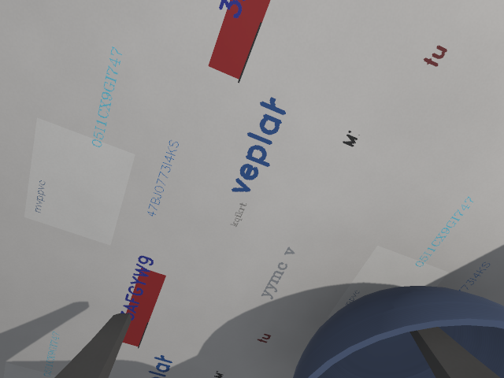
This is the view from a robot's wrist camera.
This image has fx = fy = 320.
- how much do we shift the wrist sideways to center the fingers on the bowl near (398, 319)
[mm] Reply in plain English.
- 46 mm to the right.
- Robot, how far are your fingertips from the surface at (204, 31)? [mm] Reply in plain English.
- The gap is 108 mm.
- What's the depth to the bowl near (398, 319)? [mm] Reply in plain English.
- Estimated at 114 mm.
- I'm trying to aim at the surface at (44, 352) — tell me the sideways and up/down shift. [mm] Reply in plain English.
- 123 mm to the left and 62 mm down, roughly.
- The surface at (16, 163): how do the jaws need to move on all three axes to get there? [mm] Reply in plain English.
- Looks like 104 mm to the left, 53 mm up and 32 mm forward.
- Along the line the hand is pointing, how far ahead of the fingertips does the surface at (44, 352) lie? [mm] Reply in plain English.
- That'd be 40 mm.
